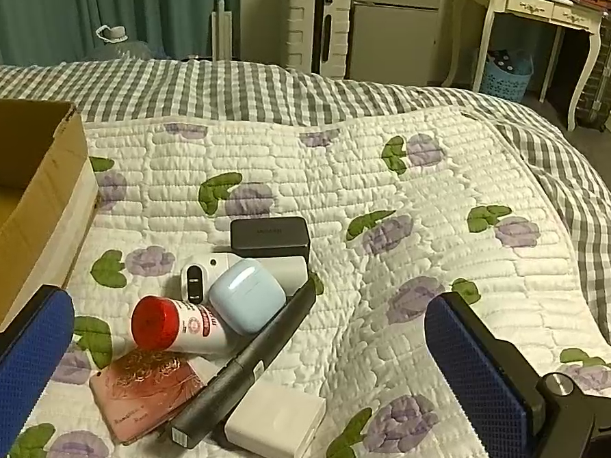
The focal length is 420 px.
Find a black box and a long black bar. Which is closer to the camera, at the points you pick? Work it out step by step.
Black box: at (269, 236), depth ≈ 34.8 cm
Long black bar: at (245, 370), depth ≈ 24.4 cm
Comparison: 24.4 < 34.8
Closer to the camera: long black bar
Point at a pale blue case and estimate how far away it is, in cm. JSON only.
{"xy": [249, 296], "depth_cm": 28.8}
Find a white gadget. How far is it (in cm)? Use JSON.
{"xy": [208, 271], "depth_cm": 30.4}
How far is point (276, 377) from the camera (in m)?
0.276
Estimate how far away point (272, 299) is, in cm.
29.3
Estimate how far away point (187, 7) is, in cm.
215.5
